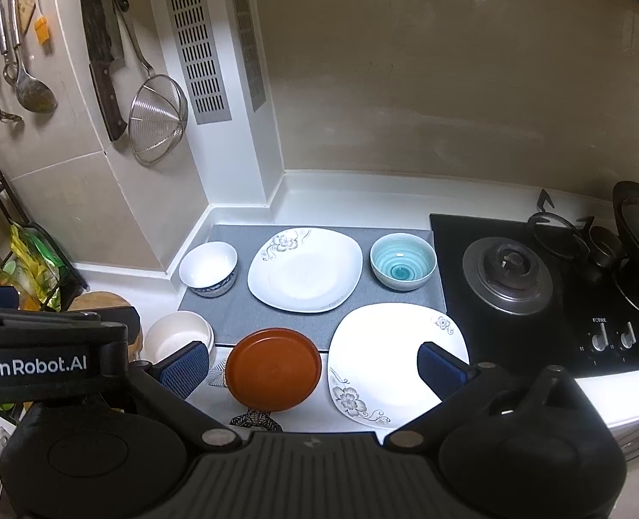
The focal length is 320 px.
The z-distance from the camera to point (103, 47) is 0.31 meters.
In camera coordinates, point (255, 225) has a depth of 0.71 meters.
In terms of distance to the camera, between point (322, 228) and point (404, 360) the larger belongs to point (322, 228).
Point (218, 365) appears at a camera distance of 0.48 meters.
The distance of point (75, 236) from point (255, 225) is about 0.41 meters.
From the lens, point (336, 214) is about 0.73 meters away.
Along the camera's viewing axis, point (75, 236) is 0.53 meters out.
